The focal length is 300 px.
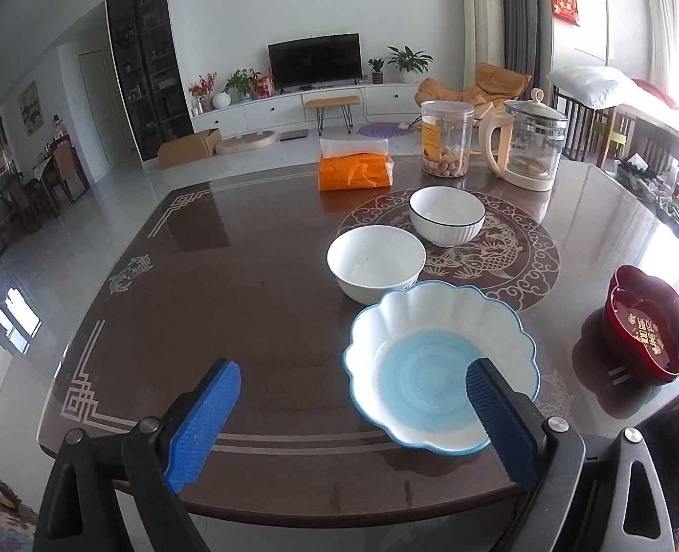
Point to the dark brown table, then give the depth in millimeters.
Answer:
(250, 294), 398 millimeters

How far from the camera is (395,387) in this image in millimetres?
270

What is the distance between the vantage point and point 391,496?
202 millimetres

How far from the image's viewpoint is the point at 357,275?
370 millimetres

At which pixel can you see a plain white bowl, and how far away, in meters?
(377,260), 0.375 meters

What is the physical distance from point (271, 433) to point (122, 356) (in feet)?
0.838

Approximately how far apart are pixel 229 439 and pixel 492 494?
252 mm

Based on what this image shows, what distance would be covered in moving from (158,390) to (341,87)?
2889 mm

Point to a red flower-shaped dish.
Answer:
[641,329]

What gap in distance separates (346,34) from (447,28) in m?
1.000

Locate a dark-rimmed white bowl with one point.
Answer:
(448, 216)

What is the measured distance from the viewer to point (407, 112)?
2565 millimetres

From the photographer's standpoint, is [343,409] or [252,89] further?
[252,89]

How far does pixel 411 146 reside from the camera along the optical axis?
2026 mm

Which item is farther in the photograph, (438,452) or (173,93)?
(173,93)

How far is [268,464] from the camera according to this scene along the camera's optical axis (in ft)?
0.763

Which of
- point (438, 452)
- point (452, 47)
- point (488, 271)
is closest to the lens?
point (438, 452)

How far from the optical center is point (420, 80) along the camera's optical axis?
7.902 ft

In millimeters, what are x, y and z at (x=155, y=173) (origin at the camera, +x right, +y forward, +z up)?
(-1940, 2602, 1065)

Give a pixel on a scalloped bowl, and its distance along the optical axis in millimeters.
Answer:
(440, 368), 278 millimeters

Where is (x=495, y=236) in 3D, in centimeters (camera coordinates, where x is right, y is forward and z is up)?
(25.0, 43.7, 6.4)

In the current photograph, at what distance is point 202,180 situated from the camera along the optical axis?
7.077 ft
